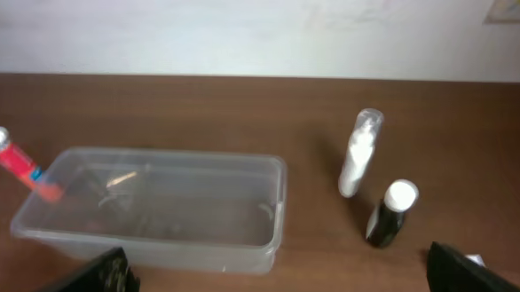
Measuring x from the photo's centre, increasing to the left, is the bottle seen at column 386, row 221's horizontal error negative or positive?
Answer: negative
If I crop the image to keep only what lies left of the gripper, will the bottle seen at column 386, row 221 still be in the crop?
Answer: no
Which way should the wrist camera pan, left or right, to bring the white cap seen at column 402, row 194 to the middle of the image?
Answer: right
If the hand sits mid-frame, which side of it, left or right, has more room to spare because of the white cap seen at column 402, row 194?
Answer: left
